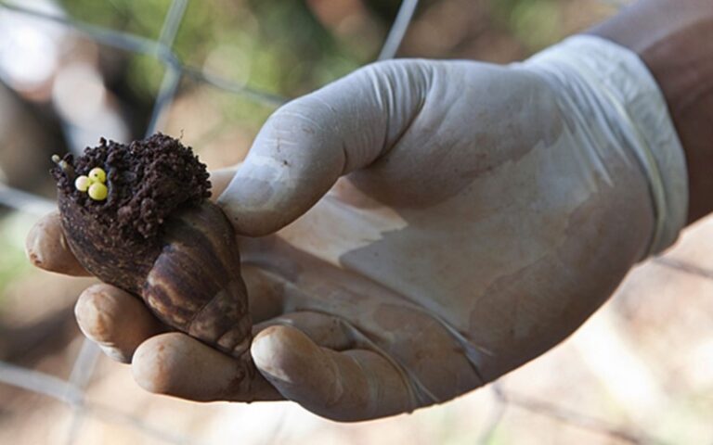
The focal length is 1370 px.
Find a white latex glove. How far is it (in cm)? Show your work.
Pixel: (429, 232)
Opposite edges: (123, 357), (670, 125)
Size in pixels = sqrt((670 - 123)**2 + (357 - 125)**2) = 594 px
Real size ~ 19.2 cm
Distance from the camera = focal length * real size / size in pixels = 1370 * 19.2 / 594 = 44.3 cm
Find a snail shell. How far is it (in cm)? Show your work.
Pixel: (174, 271)
Opposite edges: (60, 209), (248, 311)
Size in pixels = sqrt((248 - 60)**2 + (311 - 209)**2) = 214 px
Real size ~ 5.8 cm
Distance from the camera = focal length * real size / size in pixels = 1370 * 5.8 / 214 = 37.1 cm
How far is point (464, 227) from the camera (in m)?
0.45
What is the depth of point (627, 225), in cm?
46.6
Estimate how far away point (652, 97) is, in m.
0.49
